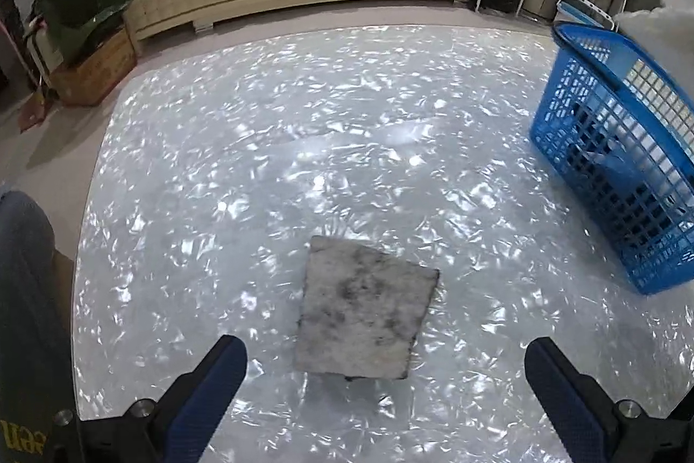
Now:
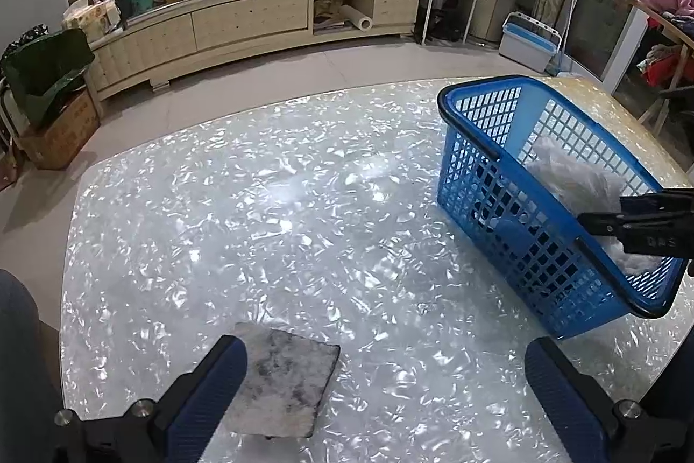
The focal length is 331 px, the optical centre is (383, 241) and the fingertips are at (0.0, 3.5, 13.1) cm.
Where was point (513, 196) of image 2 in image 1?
[616, 135]
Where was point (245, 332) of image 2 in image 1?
[324, 247]
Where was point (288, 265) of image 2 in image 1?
[375, 179]
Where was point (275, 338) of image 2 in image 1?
[363, 256]
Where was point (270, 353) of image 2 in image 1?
[357, 272]
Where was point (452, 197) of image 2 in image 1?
[550, 135]
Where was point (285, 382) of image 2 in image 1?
[375, 309]
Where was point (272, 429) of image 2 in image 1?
[356, 367]
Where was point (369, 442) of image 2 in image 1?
[463, 389]
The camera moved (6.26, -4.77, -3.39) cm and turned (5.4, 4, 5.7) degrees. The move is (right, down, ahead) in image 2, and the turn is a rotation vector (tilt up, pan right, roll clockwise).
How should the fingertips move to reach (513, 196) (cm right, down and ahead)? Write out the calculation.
Match in image 1: (616, 135)
Lens distortion: too large to triangulate
Estimated depth ≈ 24.7 cm
Right of the camera ≈ 10.4 cm
Down from the camera ≈ -3.6 cm
Offset = (right, down, depth) − fingertips = (10.4, -3.6, 24.7) − (0.0, 3.5, 13.1) = (10.4, -7.1, 11.6) cm
Is that point where the fingertips would close? no
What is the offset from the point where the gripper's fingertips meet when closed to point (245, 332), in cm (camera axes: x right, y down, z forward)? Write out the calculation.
Match in image 1: (324, 247)
Lens distortion: too large to triangulate
Estimated depth ≈ 25.6 cm
Right of the camera ≈ -11.8 cm
Down from the camera ≈ 7.8 cm
Offset = (right, down, depth) − fingertips = (-11.8, 7.8, 25.6) − (0.0, 3.5, 13.1) = (-11.8, 4.3, 12.5) cm
Is that point where the fingertips would close? no
